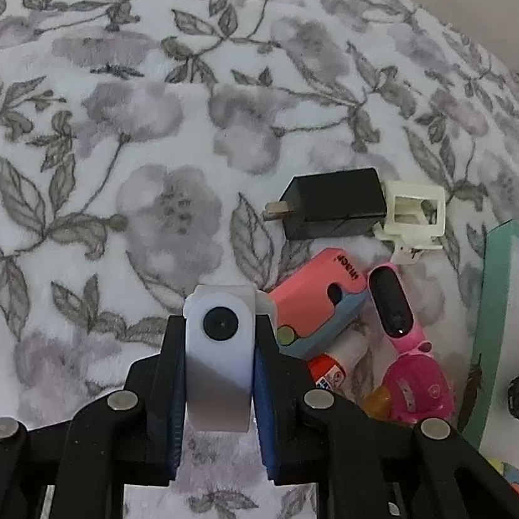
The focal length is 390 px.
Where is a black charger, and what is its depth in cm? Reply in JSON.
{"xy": [342, 203], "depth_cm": 20.1}
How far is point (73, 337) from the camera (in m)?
0.193
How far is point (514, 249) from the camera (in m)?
0.251
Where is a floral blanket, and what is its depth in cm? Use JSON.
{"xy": [35, 118], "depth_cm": 23.2}
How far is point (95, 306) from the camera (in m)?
0.200
